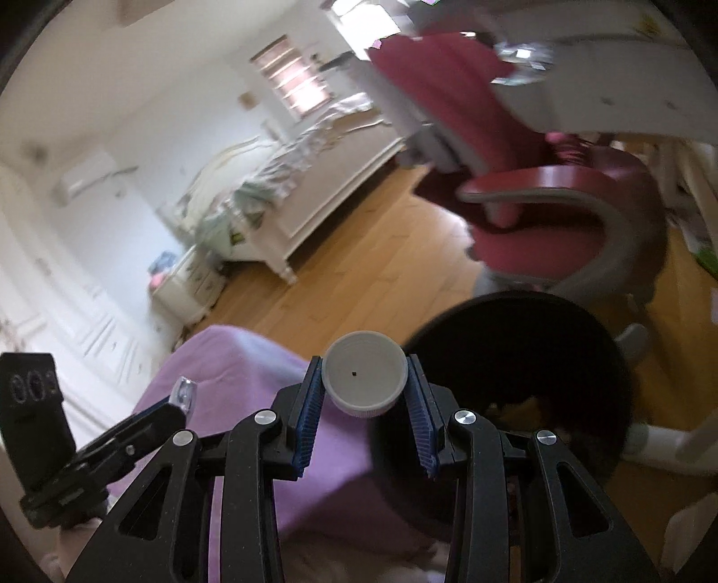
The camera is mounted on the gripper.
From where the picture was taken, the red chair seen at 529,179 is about twenty-four centimetres away.
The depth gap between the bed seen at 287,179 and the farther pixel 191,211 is one hundred thirty-five centimetres.
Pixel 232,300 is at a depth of two hundred thirty-five centimetres.
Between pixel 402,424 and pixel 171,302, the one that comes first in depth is pixel 402,424.
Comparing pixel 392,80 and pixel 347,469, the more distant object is pixel 392,80.
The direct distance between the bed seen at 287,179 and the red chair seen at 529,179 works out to one hundred sixty-five centimetres.
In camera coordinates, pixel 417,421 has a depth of eight centimetres.
